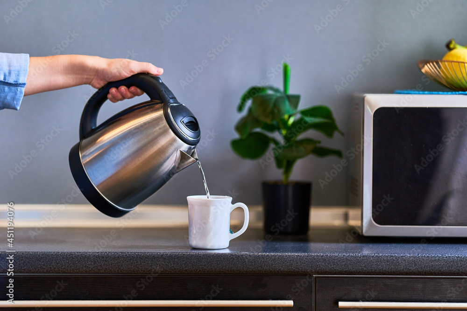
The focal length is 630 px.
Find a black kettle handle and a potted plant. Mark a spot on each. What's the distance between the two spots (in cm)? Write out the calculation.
Black kettle handle: at (130, 81), depth ≈ 103.6 cm
Potted plant: at (284, 151), depth ≈ 119.7 cm
Gap across the image ≈ 28.9 cm
Depth gap = 119.7 − 103.6 = 16.1 cm
Straight-line distance = √(gap across the image² + depth gap²) = √(28.9² + 16.1²) = 33.1 cm
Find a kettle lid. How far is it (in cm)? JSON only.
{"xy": [182, 123], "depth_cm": 98.8}
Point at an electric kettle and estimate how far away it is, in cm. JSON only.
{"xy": [133, 146], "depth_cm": 98.9}
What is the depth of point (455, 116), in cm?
109.6
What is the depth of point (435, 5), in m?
1.330
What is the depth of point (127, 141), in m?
0.991
